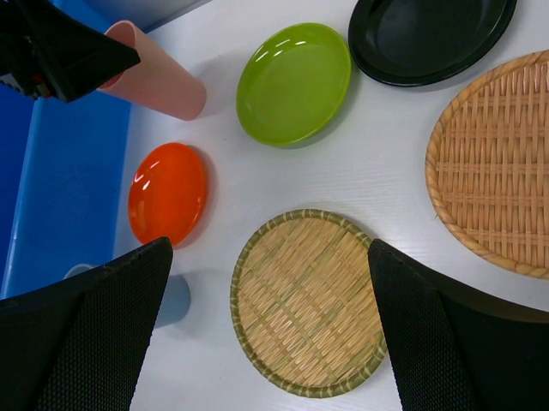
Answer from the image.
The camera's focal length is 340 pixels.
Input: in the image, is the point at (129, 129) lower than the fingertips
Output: No.
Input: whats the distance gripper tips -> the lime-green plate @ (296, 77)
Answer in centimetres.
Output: 30.1 centimetres, roughly.
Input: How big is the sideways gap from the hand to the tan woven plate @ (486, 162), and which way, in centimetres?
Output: From here, 17.5 centimetres to the right.
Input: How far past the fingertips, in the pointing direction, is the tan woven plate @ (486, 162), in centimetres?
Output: That'd be 12.4 centimetres.
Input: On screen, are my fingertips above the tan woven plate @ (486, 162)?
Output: No.
